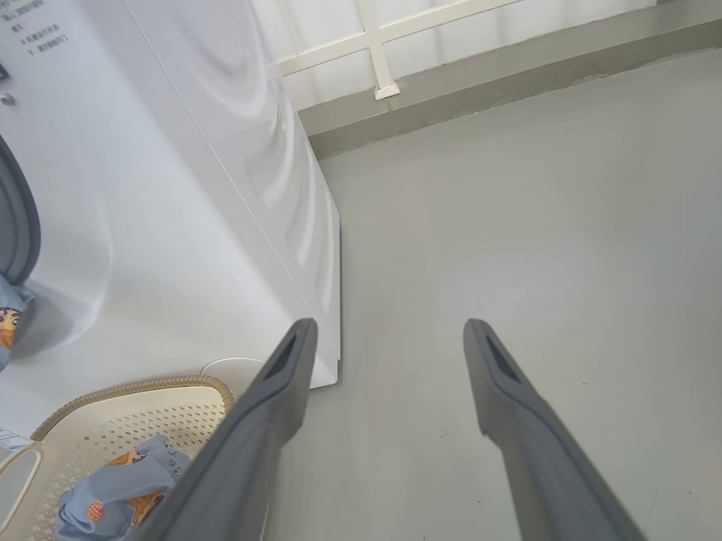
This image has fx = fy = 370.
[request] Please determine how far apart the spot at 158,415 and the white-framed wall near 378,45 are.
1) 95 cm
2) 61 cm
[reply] 1
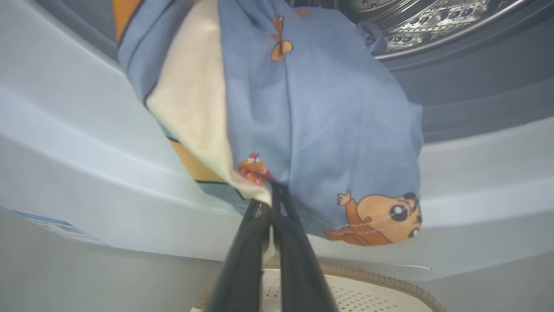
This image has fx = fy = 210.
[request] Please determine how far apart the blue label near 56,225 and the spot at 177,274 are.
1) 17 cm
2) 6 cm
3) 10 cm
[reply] 1
